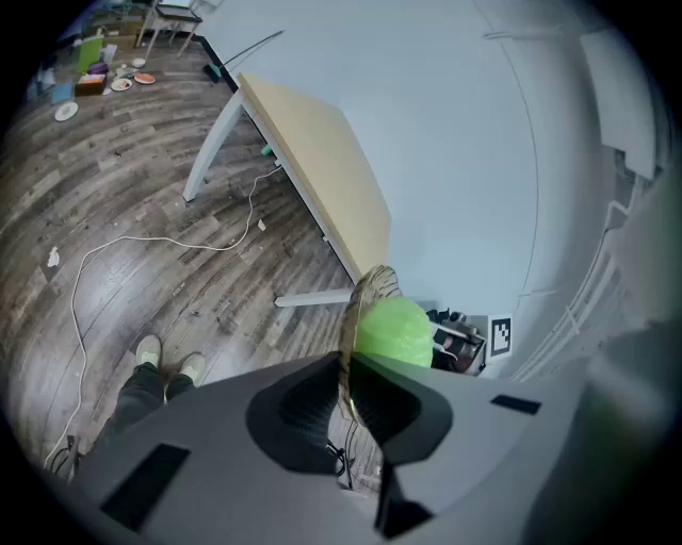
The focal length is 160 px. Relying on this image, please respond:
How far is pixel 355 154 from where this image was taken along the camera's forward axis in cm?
86.7

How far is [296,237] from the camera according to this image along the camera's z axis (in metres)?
1.32

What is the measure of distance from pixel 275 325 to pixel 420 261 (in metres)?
1.46

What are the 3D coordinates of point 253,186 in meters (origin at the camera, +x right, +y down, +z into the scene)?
(-0.645, -0.618, 1.001)

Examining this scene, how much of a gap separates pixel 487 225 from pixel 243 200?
2.02m

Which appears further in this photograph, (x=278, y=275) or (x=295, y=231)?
(x=295, y=231)

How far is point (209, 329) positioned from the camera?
0.68 meters

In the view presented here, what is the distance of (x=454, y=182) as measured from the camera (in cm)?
103.7

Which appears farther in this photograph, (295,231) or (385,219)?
(295,231)

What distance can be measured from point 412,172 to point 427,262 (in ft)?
2.95

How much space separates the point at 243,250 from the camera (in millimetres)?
913

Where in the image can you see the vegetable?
[393,331]

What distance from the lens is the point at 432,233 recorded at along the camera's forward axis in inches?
53.47

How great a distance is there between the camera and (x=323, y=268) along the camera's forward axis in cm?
155.7

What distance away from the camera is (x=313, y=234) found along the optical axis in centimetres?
150.7

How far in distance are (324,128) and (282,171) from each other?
0.85 meters

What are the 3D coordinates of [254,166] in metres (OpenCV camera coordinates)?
(-0.673, -0.809, 1.014)
